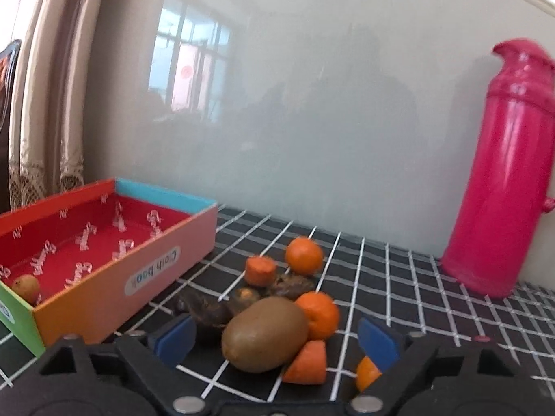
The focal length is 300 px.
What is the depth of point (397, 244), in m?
0.483
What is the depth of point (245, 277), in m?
0.298
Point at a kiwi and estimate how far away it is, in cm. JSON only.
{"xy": [262, 338], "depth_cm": 17.7}
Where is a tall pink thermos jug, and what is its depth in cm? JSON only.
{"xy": [504, 202], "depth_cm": 31.6}
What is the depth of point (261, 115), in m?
0.478
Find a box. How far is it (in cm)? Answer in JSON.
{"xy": [102, 246], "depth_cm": 30.3}
